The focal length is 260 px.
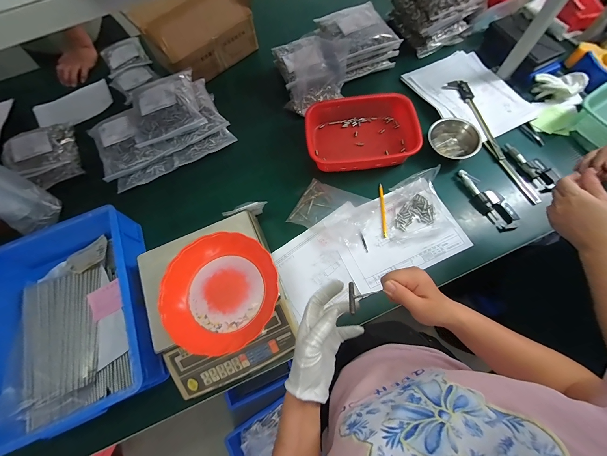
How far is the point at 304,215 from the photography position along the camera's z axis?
661 mm

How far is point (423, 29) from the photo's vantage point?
741mm

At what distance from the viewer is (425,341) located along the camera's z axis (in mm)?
465

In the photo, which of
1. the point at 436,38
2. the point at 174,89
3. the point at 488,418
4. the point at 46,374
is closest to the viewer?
the point at 488,418

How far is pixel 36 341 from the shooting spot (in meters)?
0.543

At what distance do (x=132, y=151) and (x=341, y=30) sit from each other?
658 millimetres

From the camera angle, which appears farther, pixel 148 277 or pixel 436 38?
pixel 436 38

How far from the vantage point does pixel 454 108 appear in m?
0.711

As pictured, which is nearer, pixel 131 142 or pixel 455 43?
pixel 131 142

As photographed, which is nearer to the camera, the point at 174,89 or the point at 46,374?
the point at 46,374

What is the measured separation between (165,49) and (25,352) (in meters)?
0.784

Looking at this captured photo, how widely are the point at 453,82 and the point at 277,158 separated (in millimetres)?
552

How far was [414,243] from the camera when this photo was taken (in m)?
0.615

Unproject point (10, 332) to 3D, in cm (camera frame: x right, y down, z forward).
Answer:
(-60.2, 21.5, 53.5)

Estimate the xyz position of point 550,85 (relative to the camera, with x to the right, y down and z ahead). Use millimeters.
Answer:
(645, -372, 679)

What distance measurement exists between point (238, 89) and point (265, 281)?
2.350 feet

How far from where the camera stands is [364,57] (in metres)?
0.754

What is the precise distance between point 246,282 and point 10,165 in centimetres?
72.5

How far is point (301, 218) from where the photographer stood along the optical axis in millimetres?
660

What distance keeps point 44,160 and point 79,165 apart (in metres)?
0.081

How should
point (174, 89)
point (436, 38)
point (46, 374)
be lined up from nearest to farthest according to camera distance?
1. point (46, 374)
2. point (174, 89)
3. point (436, 38)

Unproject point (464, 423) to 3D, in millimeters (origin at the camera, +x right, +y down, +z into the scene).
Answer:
(135, 163, 218)

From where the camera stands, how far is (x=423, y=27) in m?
0.734
